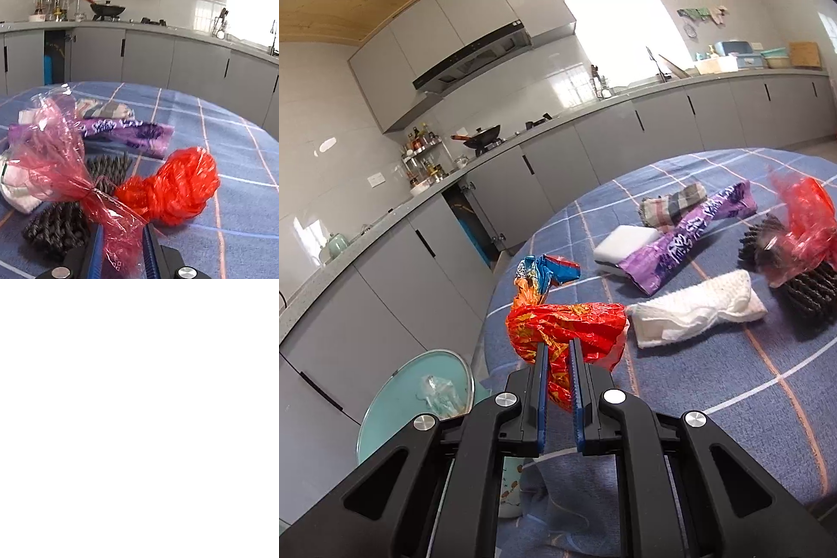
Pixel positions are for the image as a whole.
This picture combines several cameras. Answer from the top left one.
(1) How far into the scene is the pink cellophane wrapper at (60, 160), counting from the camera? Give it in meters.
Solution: 0.121 meters
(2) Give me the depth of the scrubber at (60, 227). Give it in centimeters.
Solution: 14.0 centimeters
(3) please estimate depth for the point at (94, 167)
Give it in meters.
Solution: 0.206 meters
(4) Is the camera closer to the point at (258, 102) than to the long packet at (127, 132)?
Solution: Nope
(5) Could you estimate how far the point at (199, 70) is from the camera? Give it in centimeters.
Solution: 172.0 centimeters
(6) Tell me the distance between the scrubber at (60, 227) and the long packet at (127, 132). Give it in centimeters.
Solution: 15.7 centimeters
